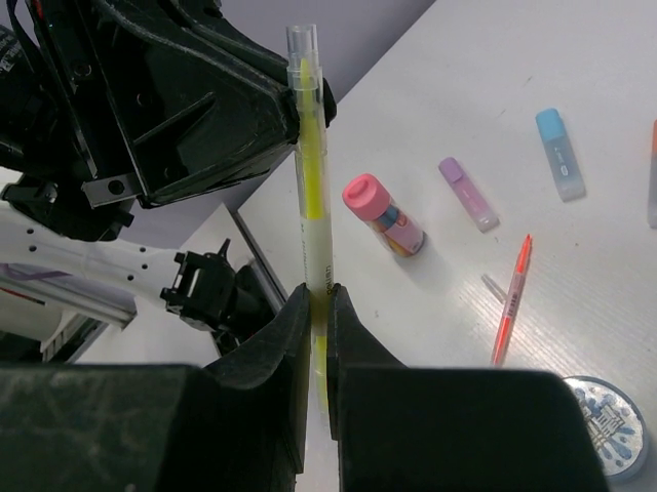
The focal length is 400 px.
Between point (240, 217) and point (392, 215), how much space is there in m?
0.395

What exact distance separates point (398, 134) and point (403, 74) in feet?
0.448

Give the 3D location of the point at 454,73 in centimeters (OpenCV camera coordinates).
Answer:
(17.5, -25.6, 60.1)

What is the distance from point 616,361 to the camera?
0.327 metres

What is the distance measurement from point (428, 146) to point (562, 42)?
20.9 centimetres

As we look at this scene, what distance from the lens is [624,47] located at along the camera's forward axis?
1.503ft

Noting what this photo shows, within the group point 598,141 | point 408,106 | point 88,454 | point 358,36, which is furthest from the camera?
point 358,36

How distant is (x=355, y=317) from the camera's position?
0.360 feet

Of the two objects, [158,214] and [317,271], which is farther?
[158,214]

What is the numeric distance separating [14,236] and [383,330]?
0.406m

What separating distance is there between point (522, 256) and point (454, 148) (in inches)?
7.51

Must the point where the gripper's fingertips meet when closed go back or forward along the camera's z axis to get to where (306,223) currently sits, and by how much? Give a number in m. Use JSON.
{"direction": "back", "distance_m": 0.022}

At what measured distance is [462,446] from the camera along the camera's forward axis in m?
0.030

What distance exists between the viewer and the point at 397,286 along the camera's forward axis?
48.2 centimetres

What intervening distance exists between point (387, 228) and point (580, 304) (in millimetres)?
198

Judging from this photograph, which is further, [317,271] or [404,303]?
[404,303]

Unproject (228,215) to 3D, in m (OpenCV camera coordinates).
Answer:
(-0.205, -0.052, 0.759)

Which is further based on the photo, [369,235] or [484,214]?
[369,235]

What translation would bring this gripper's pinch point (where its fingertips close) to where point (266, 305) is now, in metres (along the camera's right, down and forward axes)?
(-0.096, 0.070, 0.427)

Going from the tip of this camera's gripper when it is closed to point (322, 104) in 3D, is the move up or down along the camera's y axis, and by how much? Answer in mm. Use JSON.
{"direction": "up", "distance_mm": 59}

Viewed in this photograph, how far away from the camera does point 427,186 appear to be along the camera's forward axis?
52.9 centimetres

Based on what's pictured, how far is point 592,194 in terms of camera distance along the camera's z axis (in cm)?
40.1

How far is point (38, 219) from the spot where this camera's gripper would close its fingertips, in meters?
0.255

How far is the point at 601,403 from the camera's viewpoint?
10.40 inches

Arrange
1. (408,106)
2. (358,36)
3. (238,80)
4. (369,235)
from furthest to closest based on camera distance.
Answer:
(358,36)
(408,106)
(369,235)
(238,80)

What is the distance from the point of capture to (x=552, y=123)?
446mm

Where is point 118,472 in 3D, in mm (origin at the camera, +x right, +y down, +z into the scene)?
(-16, 17, 29)
